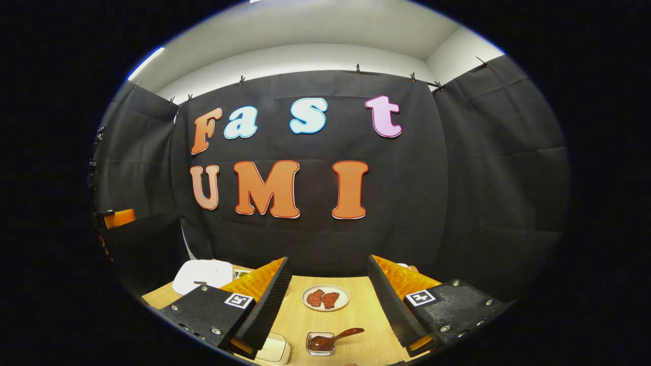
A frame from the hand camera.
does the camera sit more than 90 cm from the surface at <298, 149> no
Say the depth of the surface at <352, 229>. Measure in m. 0.730 m
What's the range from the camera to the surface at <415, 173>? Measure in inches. 27.8 in
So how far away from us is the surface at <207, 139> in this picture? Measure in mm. 726 mm
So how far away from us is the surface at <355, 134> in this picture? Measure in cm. 71.4 cm
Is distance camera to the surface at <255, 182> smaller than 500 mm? no
